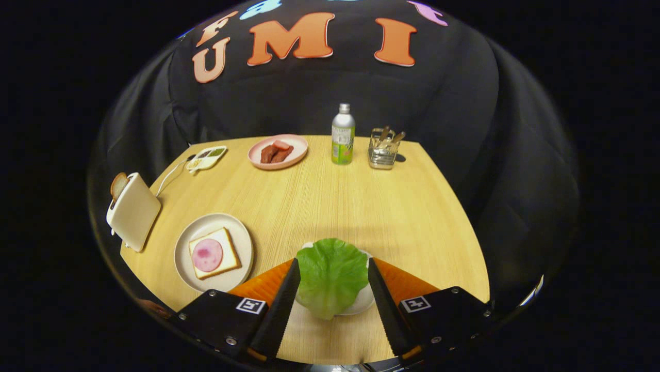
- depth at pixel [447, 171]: 26.9 in
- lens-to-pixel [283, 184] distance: 16.6 in
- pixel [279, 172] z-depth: 18.0 in
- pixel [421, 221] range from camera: 12.5 in
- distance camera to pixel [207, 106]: 24.7 in
